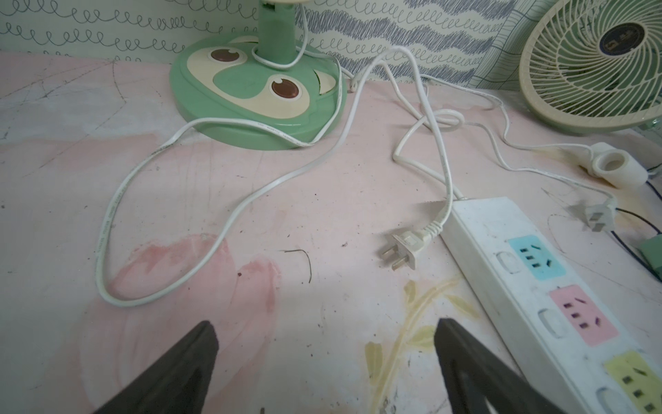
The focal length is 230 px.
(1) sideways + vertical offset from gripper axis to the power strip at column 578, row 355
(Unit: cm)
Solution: 15.8 cm to the right / 5.9 cm down
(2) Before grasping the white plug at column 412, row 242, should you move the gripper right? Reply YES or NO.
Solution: YES
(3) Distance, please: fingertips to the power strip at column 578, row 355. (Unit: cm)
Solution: Around 17.1 cm
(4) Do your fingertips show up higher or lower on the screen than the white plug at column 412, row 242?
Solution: Lower
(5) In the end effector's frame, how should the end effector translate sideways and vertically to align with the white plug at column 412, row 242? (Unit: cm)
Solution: 6.9 cm to the right / 2.4 cm down
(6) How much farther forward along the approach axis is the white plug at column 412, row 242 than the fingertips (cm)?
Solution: Around 9.1 cm
